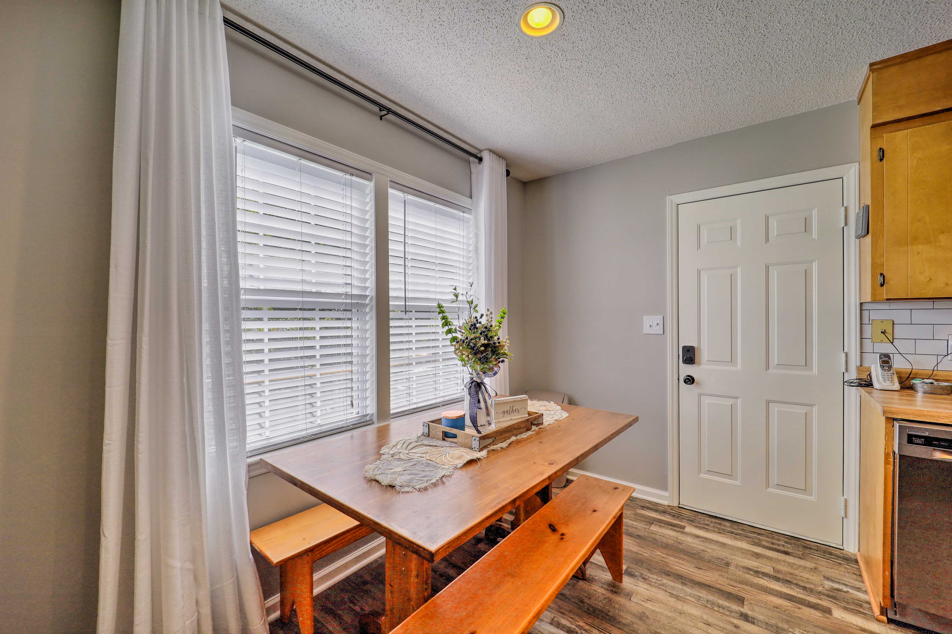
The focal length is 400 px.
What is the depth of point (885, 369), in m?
1.972
